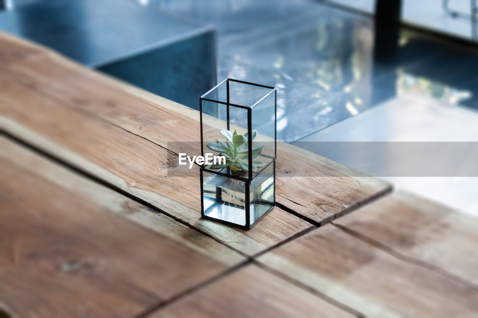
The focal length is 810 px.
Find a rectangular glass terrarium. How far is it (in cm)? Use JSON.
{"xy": [241, 150], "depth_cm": 107.7}
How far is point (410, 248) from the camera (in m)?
1.069
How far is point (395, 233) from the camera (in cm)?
109.6
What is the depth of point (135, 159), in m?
1.241
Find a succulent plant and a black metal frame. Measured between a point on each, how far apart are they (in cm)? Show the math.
Succulent plant: at (236, 151), depth ≈ 107.8 cm
Black metal frame: at (249, 148), depth ≈ 105.4 cm
Gap in the image plane ≈ 1.7 cm
Depth gap = 107.8 - 105.4 = 2.4 cm
Distance = √(gap in the image plane² + depth gap²) = √(1.7² + 2.4²) = 2.9 cm
